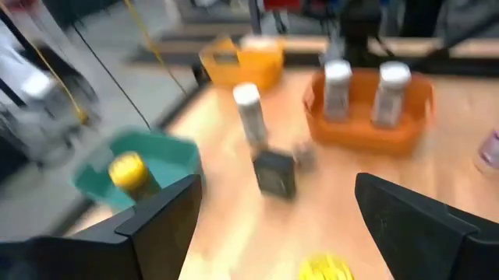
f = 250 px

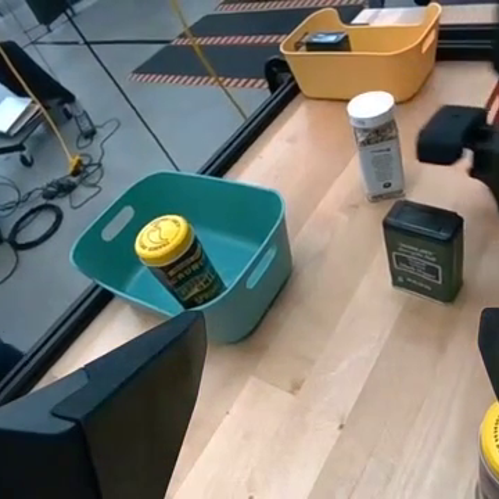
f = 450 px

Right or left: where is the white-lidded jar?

right

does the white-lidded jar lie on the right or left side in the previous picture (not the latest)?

right

